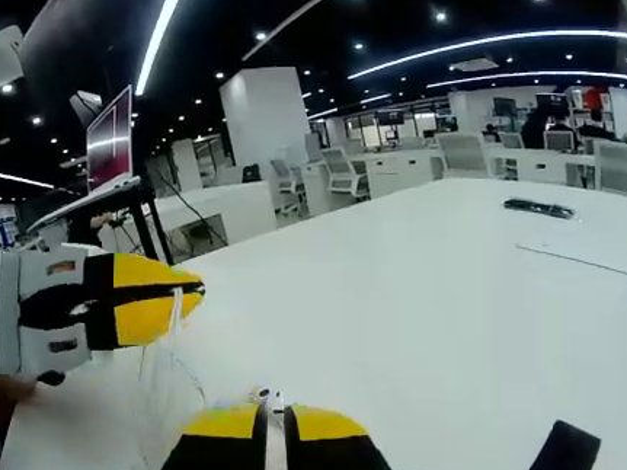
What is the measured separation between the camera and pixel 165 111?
4.95 meters

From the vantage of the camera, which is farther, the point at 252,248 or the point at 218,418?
the point at 252,248

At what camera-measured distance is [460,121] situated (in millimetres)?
5232

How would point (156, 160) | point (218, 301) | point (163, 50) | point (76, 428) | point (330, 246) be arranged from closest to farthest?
point (76, 428) → point (218, 301) → point (330, 246) → point (163, 50) → point (156, 160)

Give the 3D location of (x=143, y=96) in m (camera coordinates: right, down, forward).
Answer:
(-2.702, -2.410, 4.187)

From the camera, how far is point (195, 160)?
5.34 metres

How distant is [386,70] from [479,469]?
6.29 m

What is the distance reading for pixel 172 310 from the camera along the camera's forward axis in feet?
0.45

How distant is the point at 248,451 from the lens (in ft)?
0.22

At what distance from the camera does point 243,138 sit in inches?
180.96

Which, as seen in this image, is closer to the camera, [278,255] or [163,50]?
[278,255]

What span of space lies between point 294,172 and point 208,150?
7.226ft

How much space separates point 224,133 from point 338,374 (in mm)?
5794

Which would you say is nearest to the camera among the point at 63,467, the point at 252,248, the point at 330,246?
the point at 63,467

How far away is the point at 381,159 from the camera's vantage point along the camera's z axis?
2.90m

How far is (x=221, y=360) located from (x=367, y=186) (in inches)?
121.43

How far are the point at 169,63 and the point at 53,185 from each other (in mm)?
3290

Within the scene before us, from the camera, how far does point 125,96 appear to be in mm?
609

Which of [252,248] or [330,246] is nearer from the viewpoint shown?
[330,246]

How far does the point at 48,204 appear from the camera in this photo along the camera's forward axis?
13.515ft

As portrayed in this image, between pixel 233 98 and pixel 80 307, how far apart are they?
5.13m

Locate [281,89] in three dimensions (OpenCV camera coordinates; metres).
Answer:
(-0.453, -2.385, 4.609)

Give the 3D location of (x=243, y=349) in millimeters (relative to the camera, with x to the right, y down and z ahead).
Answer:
(-56, 93, 233)
